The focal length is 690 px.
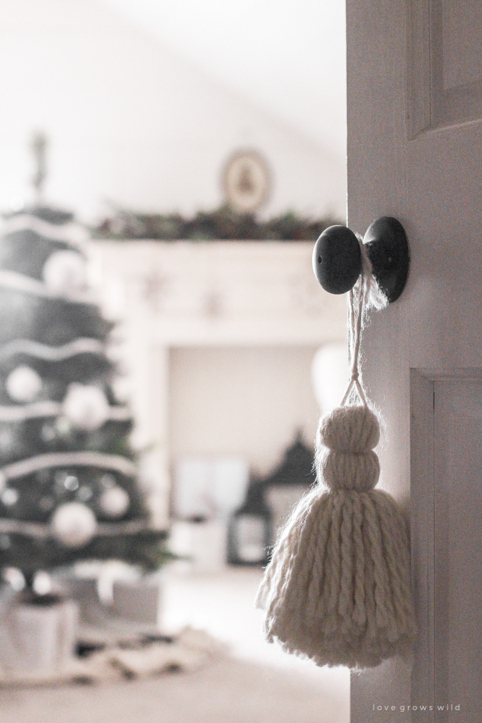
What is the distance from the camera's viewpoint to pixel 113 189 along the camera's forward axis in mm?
3732

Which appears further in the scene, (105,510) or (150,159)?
(150,159)

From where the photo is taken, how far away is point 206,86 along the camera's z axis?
380 cm

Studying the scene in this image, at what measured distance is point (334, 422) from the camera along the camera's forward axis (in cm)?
46

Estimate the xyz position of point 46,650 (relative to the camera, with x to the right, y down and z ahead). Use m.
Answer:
(-0.63, 0.94, 2.25)

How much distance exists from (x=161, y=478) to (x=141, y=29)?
2387 mm

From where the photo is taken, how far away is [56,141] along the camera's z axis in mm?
3723

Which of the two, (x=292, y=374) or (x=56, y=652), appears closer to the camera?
(x=56, y=652)

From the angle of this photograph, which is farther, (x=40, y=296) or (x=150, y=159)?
(x=150, y=159)

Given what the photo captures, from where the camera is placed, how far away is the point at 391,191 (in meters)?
0.47

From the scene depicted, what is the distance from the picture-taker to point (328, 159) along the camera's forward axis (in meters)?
3.84

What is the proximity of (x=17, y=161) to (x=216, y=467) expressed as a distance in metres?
1.96

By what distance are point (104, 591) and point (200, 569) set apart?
704mm

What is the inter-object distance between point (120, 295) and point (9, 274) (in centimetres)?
91

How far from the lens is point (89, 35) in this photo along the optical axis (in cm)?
369

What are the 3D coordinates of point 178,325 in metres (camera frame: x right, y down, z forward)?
(-0.33, -0.19, 3.65)

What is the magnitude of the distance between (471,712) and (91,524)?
1.97 m

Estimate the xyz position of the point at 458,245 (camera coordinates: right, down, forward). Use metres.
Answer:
(0.13, -0.07, 0.43)

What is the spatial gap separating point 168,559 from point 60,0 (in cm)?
292

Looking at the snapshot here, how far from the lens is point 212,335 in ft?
12.1

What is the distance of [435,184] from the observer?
1.43 feet
